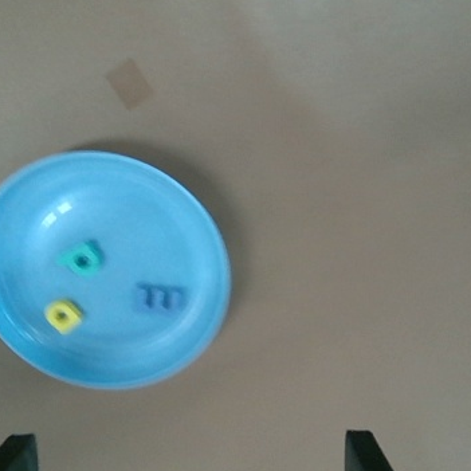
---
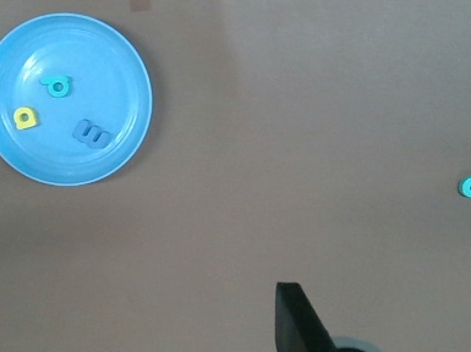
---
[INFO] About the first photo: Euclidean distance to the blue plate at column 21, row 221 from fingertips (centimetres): 29
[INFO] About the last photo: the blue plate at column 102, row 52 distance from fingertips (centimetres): 42
